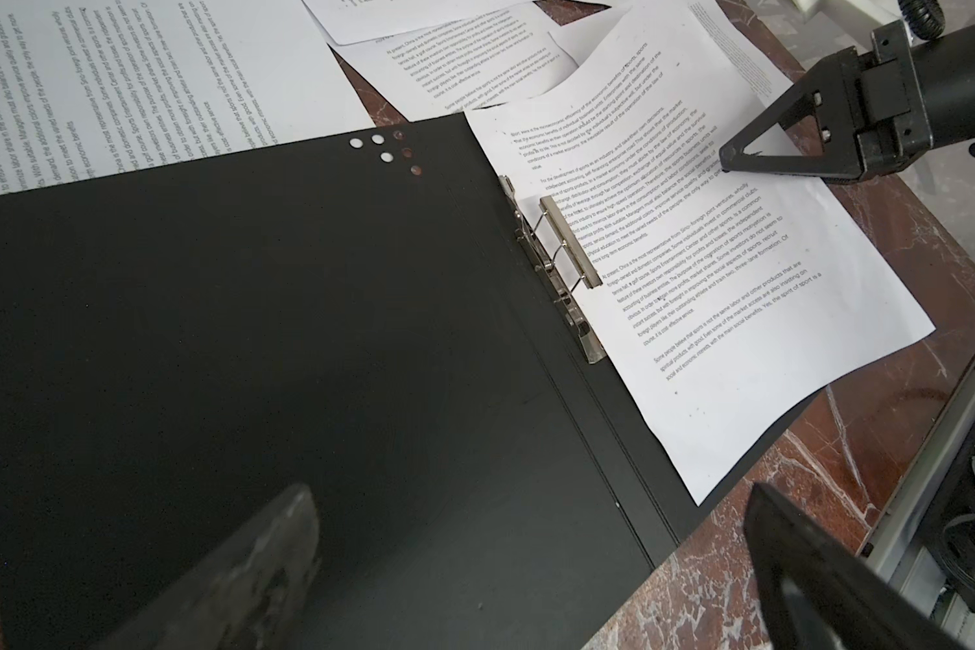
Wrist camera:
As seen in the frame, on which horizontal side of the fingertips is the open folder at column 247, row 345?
Left.

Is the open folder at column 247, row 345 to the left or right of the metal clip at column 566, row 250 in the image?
Left.

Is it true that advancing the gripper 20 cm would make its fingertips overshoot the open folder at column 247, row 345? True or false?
True.

